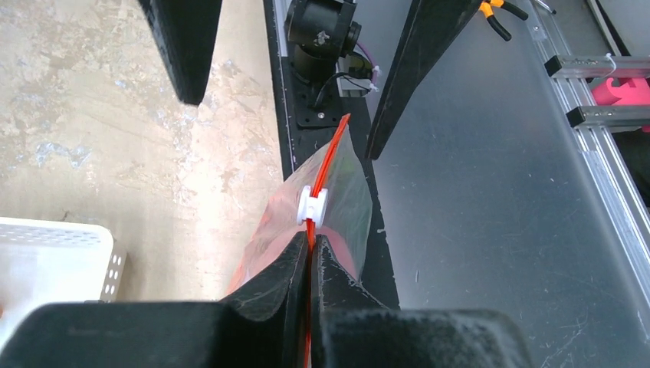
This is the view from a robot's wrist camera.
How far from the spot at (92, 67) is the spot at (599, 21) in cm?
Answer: 280.3 centimetres.
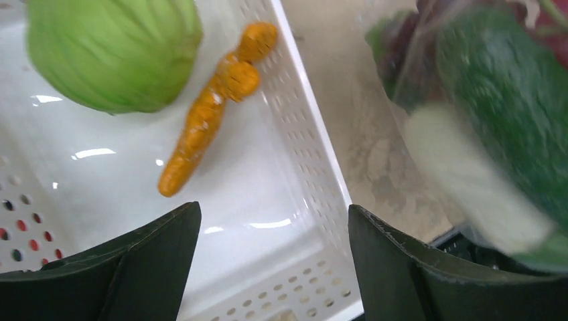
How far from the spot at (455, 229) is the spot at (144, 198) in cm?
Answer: 32.9 centimetres.
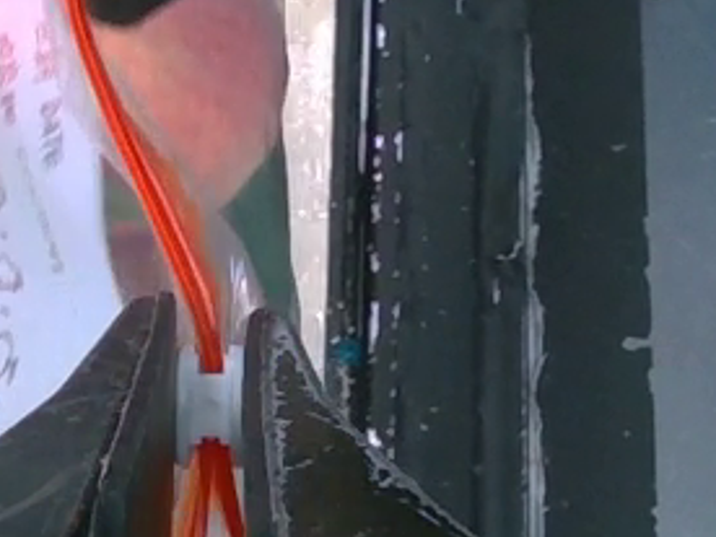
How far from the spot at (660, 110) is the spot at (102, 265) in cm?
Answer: 33.3 centimetres.
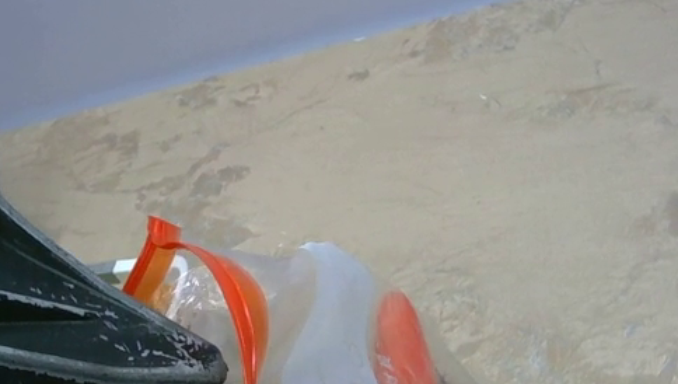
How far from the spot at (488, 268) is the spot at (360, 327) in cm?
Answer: 24.4 centimetres.
